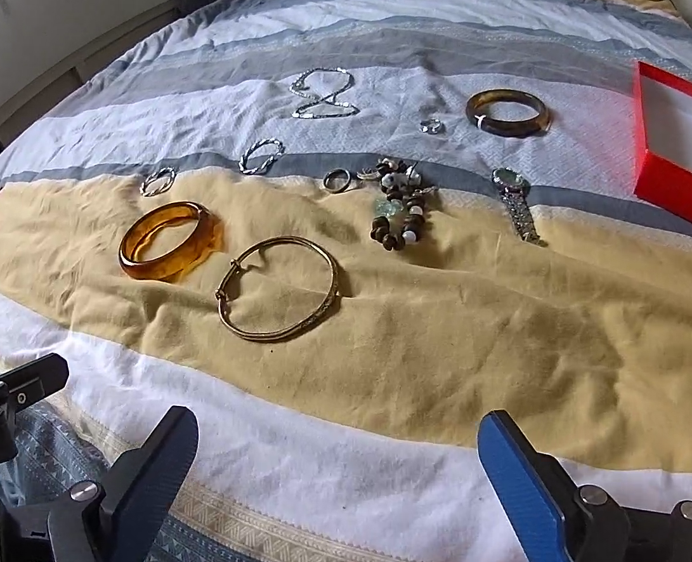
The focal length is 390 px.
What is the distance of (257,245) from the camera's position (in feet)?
0.759

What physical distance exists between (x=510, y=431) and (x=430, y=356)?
0.261 ft

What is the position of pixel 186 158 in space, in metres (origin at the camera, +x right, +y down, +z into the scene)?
(-0.150, -0.118, 0.338)

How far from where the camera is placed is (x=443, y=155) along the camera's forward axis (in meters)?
0.269

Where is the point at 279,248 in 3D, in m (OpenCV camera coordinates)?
(-0.039, -0.019, 0.228)

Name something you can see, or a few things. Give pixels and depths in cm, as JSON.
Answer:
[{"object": "striped bedcover", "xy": [455, 330], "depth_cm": 17.6}]

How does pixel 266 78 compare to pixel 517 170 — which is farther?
pixel 266 78

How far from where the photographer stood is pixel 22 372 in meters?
0.126

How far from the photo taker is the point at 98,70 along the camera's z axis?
4.147ft

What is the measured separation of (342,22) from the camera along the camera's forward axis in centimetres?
57.0

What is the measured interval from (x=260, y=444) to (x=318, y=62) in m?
0.451

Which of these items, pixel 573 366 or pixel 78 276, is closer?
pixel 573 366

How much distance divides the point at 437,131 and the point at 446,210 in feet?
0.320

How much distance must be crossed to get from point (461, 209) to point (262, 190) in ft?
0.444

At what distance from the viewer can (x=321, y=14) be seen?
0.652 meters

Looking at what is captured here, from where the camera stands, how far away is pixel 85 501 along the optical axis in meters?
0.057

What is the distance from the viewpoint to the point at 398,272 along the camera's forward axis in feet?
0.661

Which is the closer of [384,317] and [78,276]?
[384,317]
